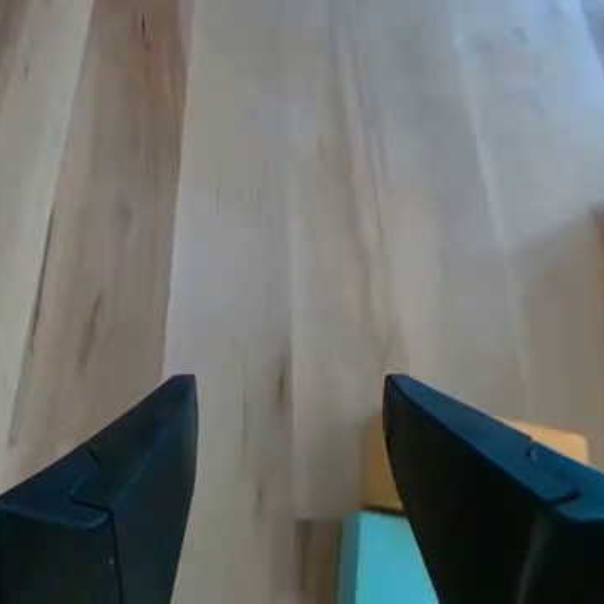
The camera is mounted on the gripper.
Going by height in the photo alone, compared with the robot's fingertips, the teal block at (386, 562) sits lower.
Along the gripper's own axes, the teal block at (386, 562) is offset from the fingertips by 2.9 cm right, 6.6 cm down and 2.2 cm forward.
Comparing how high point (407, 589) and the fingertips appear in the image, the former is lower.
